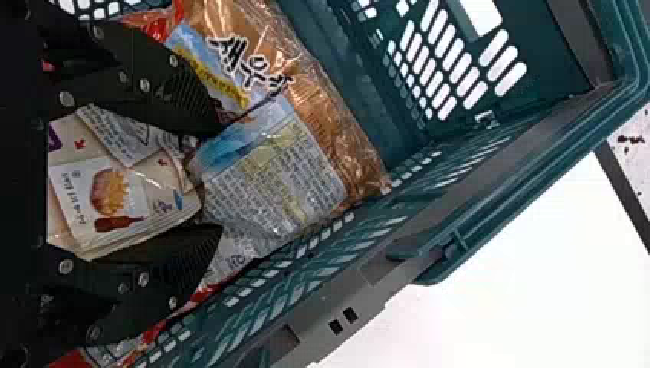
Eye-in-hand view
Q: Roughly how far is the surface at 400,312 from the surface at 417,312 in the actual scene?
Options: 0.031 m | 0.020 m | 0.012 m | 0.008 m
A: 0.031 m
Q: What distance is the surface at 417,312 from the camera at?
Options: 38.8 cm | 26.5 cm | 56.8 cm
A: 56.8 cm
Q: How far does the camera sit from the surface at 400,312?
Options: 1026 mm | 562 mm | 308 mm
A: 562 mm
